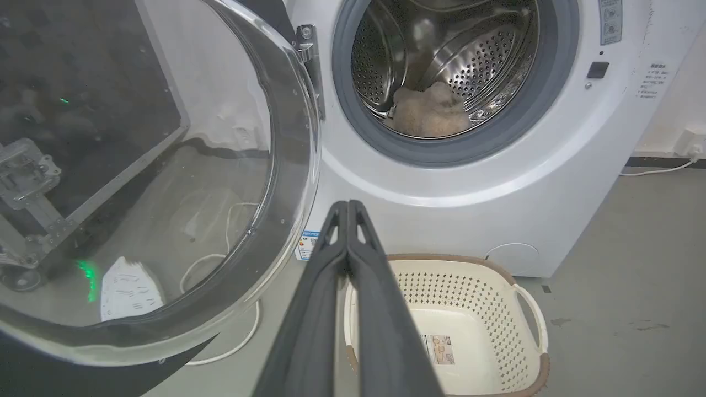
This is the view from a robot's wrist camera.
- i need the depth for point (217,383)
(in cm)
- 50.9cm
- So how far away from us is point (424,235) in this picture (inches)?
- 22.5in
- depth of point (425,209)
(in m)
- 0.526m
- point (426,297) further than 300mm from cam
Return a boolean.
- true
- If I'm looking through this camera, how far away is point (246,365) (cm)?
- 53.2cm
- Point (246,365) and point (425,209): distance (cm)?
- 47.7cm
